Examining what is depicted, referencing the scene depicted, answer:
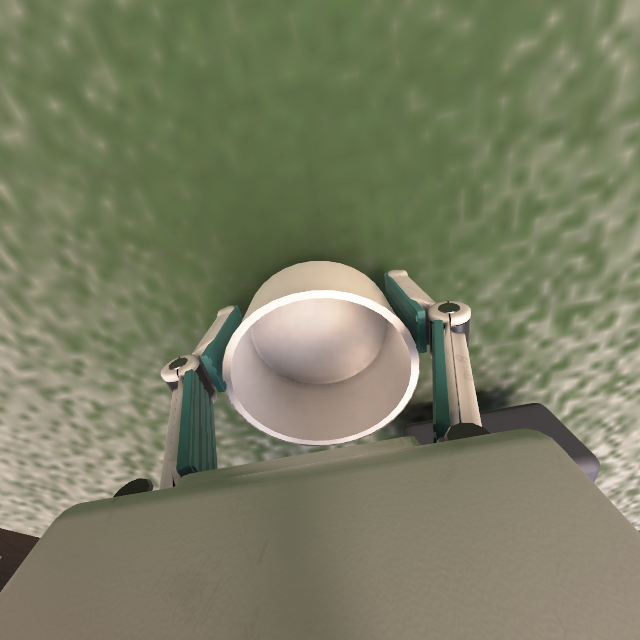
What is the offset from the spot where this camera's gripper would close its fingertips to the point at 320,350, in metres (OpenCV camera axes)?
(0.004, 0.026, 0.026)

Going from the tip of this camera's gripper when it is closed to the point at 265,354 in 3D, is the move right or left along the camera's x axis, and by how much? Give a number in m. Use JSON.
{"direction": "left", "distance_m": 0.036}

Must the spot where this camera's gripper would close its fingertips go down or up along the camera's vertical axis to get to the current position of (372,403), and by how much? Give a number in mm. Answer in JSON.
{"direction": "down", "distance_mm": 57}

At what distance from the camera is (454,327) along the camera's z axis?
11.4 cm

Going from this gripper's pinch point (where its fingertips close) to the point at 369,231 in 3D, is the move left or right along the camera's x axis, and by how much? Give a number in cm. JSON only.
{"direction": "right", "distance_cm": 3.9}

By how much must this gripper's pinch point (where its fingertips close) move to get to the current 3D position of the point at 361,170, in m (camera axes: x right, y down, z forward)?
(0.030, -0.091, 0.001)

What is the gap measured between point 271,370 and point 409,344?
107 mm

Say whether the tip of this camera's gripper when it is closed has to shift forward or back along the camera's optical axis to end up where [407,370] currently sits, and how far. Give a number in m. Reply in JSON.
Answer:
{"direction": "back", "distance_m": 0.022}

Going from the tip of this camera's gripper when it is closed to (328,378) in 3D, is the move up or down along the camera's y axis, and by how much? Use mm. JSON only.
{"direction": "down", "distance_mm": 49}

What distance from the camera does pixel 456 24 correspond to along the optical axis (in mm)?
143

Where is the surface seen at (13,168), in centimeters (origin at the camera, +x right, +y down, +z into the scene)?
(-18.9, -9.3, 16.9)

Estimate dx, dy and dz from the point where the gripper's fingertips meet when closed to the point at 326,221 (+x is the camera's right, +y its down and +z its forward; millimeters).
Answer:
(8, -64, 15)

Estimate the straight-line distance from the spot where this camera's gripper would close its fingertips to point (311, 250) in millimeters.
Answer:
52

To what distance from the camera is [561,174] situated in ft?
0.583

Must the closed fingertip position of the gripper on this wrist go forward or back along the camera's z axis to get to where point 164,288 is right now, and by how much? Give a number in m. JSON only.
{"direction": "forward", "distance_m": 0.035}

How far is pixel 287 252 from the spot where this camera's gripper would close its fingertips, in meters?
0.055

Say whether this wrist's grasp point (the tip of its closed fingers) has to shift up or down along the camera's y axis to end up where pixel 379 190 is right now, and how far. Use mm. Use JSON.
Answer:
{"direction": "up", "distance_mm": 81}

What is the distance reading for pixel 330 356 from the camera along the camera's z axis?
0.201 metres

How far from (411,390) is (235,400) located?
97 millimetres

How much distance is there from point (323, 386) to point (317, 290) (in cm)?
11.0
